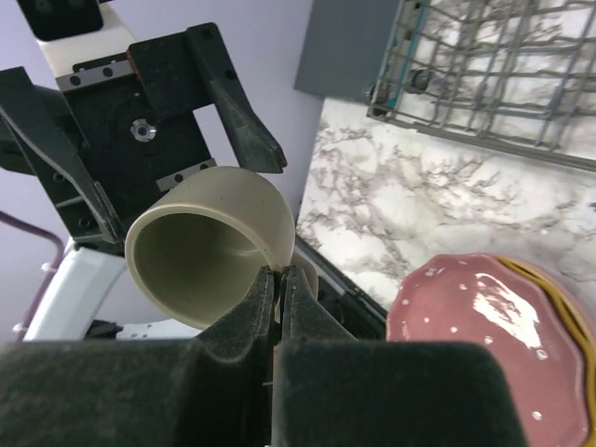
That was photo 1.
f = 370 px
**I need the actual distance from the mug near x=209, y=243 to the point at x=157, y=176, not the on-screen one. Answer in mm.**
102 mm

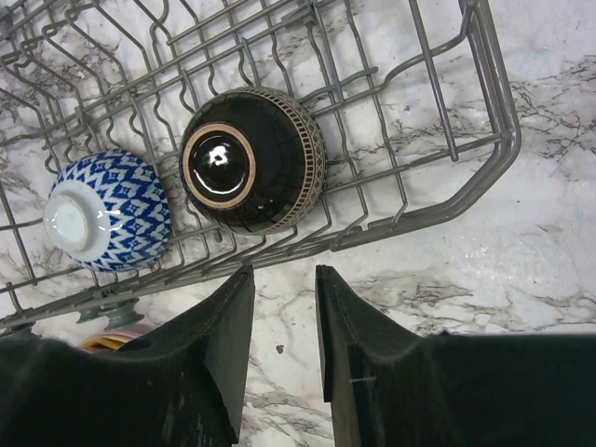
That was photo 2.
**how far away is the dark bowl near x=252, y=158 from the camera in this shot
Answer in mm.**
224 mm

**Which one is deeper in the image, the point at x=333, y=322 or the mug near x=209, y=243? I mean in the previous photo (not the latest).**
the mug near x=209, y=243

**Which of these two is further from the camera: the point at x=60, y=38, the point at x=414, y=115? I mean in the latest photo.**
the point at x=60, y=38

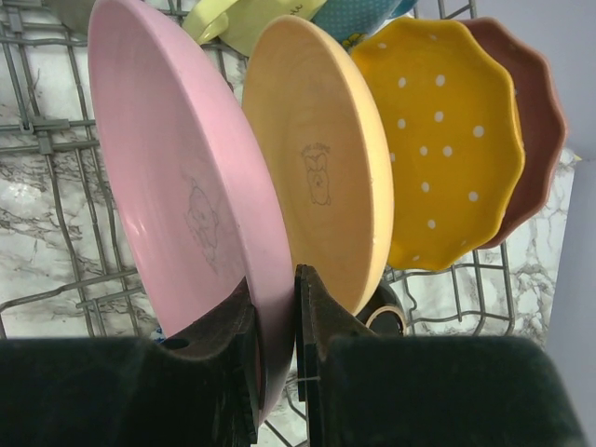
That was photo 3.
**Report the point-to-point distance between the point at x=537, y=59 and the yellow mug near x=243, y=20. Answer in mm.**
213 mm

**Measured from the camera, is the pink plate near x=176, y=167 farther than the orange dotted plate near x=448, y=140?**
no

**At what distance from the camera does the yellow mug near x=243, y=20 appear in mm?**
282 mm

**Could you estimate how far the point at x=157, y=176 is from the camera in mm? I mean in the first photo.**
255 mm

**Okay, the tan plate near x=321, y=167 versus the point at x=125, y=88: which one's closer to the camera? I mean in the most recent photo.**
the point at x=125, y=88

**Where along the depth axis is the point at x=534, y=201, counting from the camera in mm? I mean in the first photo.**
341 mm

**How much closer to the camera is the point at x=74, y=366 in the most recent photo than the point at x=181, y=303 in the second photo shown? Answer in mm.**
329 mm

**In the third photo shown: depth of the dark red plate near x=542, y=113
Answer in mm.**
244 mm

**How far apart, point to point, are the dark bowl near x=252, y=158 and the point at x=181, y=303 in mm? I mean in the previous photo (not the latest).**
202 mm

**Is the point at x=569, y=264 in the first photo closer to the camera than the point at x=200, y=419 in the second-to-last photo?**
no

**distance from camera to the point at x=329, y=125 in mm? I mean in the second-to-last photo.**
278 mm

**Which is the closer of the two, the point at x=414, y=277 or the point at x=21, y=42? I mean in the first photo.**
the point at x=414, y=277

